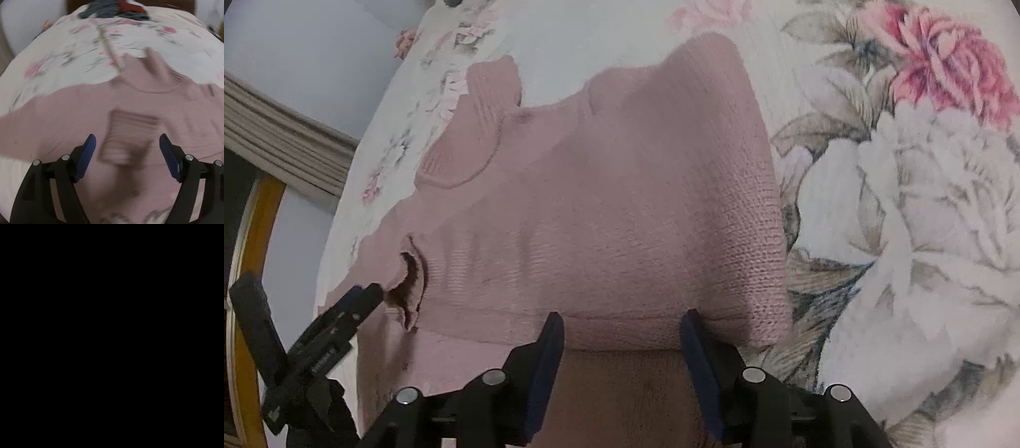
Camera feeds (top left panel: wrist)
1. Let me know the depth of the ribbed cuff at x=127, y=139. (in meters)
Looks like 0.168 meters.
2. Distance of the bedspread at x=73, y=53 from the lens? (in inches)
13.0 inches from the camera.
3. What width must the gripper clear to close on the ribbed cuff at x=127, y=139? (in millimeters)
I'd estimate 73 millimeters.
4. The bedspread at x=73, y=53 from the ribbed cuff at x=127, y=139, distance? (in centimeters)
The distance is about 36.0 centimeters.
